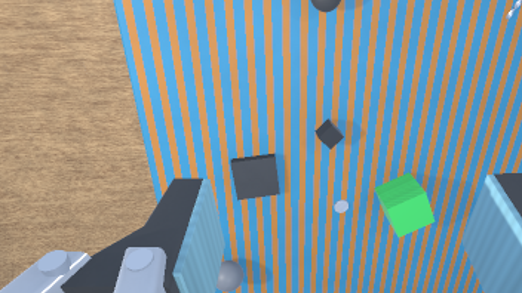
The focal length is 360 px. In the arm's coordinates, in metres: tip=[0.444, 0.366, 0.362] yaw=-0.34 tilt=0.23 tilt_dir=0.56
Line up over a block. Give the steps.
Block: pixel (405, 204)
Spot straight below the gripper: (269, 33)
Offset right in the image ≈ 0.145 m
Offset up in the image ≈ -0.190 m
Image right, in the arm's axes = (cos(yaw), sin(yaw)) = (cos(-0.34), sin(-0.34)) = (0.943, -0.333)
Image up, in the arm's axes = (-sin(yaw), cos(yaw)) = (0.333, 0.943)
Move = offset right * image right + offset up * image up = 0.145 * (0.943, -0.333) + (-0.190) * (0.333, 0.943) = (0.073, -0.227) m
Goal = tip + move = (0.444, 0.366) + (0.073, -0.227) = (0.517, 0.139) m
Distance to move = sqrt(0.073^2 + (-0.227)^2) = 0.238 m
Lined up before the move (within 0.02 m)? 0.238 >= 0.02, so no
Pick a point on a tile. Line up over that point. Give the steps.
Tile: pixel (255, 176)
Spot straight below the gripper: (269, 33)
Offset right in the image ≈ -0.027 m
Offset up in the image ≈ -0.156 m
Image right, in the arm's axes = (cos(yaw), sin(yaw)) = (cos(-0.34), sin(-0.34)) = (0.943, -0.333)
Image up, in the arm's axes = (-sin(yaw), cos(yaw)) = (0.333, 0.943)
Move = offset right * image right + offset up * image up = -0.027 * (0.943, -0.333) + (-0.156) * (0.333, 0.943) = (-0.077, -0.138) m
Goal = tip + move = (0.444, 0.366) + (-0.077, -0.138) = (0.367, 0.228) m
Distance to move = sqrt((-0.077)^2 + (-0.138)^2) = 0.158 m
Lined up before the move (within 0.02 m)? 0.158 >= 0.02, so no
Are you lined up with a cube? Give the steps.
Cube: pixel (329, 133)
Spot straight below the gripper: (269, 33)
Offset right in the image ≈ 0.059 m
Offset up in the image ≈ -0.103 m
Image right, in the arm's axes = (cos(yaw), sin(yaw)) = (cos(-0.34), sin(-0.34)) = (0.943, -0.333)
Image up, in the arm's axes = (-sin(yaw), cos(yaw)) = (0.333, 0.943)
Move = offset right * image right + offset up * image up = 0.059 * (0.943, -0.333) + (-0.103) * (0.333, 0.943) = (0.021, -0.117) m
Goal = tip + move = (0.444, 0.366) + (0.021, -0.117) = (0.465, 0.249) m
Distance to move = sqrt(0.021^2 + (-0.117)^2) = 0.119 m
Lined up (within 0.02 m)? 0.119 >= 0.02, so no
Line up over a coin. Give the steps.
Coin: pixel (341, 206)
Spot straight below the gripper: (269, 33)
Offset right in the image ≈ 0.080 m
Offset up in the image ≈ -0.215 m
Image right, in the arm's axes = (cos(yaw), sin(yaw)) = (cos(-0.34), sin(-0.34)) = (0.943, -0.333)
Image up, in the arm's axes = (-sin(yaw), cos(yaw)) = (0.333, 0.943)
Move = offset right * image right + offset up * image up = 0.080 * (0.943, -0.333) + (-0.215) * (0.333, 0.943) = (0.004, -0.229) m
Goal = tip + move = (0.444, 0.366) + (0.004, -0.229) = (0.448, 0.137) m
Distance to move = sqrt(0.004^2 + (-0.229)^2) = 0.229 m
Lined up before the move (within 0.02 m)? 0.229 >= 0.02, so no
